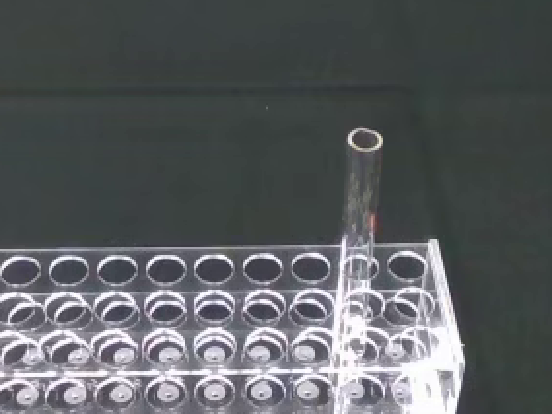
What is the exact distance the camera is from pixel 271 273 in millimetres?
611

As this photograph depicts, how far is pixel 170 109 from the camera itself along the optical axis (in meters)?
0.788

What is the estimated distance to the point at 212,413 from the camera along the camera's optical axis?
57.7cm

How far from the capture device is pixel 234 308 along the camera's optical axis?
59.2 centimetres

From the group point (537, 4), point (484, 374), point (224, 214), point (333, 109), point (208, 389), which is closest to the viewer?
point (208, 389)

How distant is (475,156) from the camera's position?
0.764 m

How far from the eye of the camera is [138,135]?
769mm

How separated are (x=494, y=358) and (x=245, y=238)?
159mm

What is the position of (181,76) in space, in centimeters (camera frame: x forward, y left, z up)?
(81.5, 6.5, 9.0)

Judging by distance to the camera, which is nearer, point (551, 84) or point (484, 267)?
point (484, 267)

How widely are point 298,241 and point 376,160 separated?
170 mm

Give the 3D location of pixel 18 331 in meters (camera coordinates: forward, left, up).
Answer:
(0.595, 0.129, -0.062)

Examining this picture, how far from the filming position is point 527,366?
0.641 metres

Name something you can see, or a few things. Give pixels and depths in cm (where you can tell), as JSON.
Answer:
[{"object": "clear plastic rack", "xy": [191, 356]}, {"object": "test tube", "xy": [362, 210], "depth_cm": 55.9}]

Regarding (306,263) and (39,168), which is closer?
(306,263)

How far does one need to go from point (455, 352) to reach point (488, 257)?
0.159m

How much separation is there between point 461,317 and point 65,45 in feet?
1.157

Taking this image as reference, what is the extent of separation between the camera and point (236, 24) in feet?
2.832
